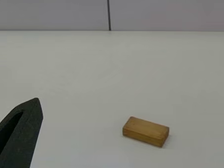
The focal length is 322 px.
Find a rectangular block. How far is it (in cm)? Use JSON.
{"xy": [146, 131], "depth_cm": 43.7}
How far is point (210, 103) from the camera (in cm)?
50.7
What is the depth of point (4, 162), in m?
0.091
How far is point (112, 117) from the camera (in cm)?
48.4
